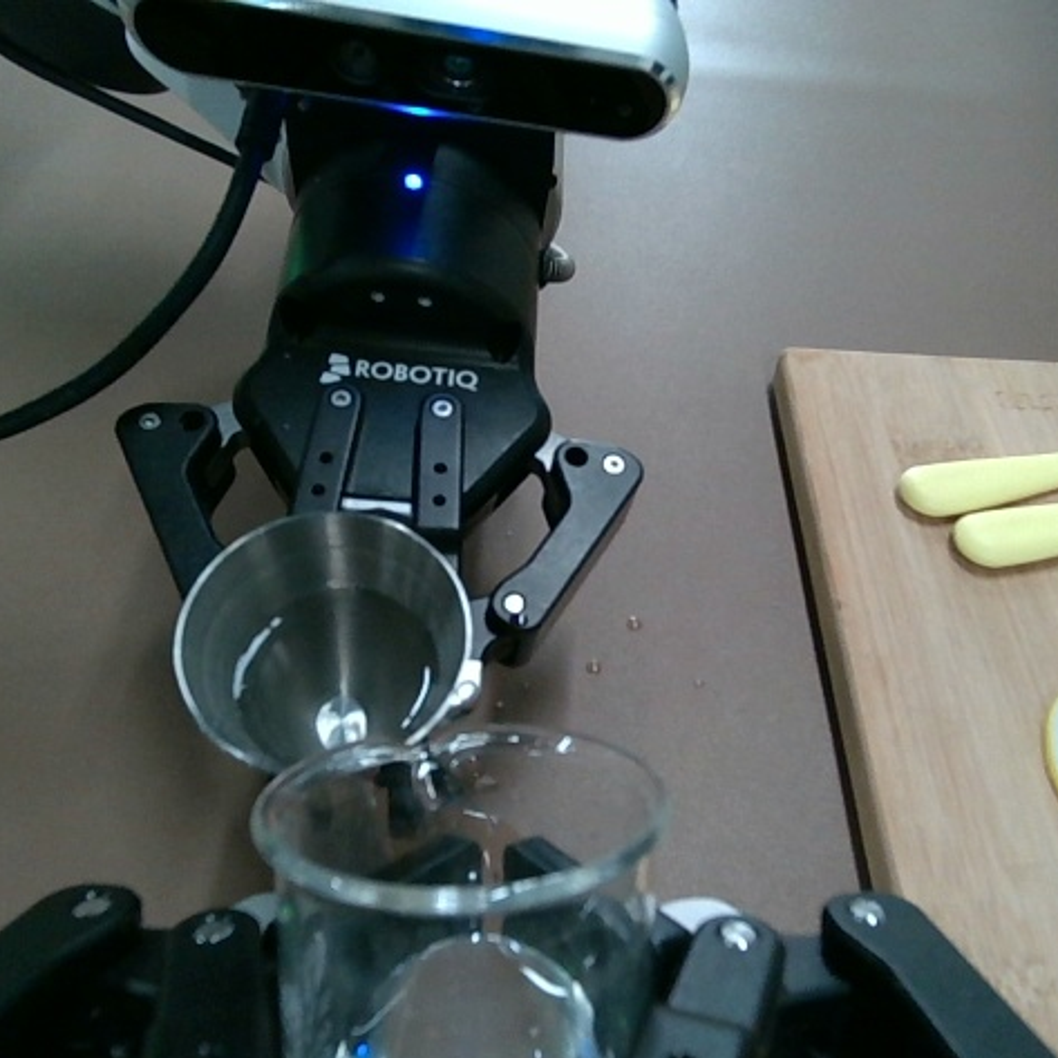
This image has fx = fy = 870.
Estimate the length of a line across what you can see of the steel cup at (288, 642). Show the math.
Real size ≈ 4.7 cm
Edges: (174, 671), (465, 599)
Apparent size = √((465 - 174)² + (671 - 599)²) = 300 px
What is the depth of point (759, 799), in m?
0.257
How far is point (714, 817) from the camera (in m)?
0.254
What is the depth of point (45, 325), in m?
0.374
